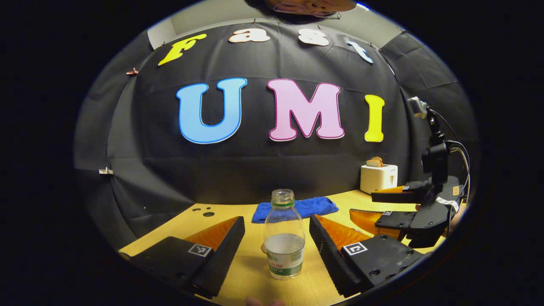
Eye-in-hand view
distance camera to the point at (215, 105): 503mm
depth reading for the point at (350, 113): 575mm
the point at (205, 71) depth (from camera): 486mm
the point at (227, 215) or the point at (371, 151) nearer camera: The point at (227, 215)
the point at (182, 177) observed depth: 523mm
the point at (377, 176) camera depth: 495mm
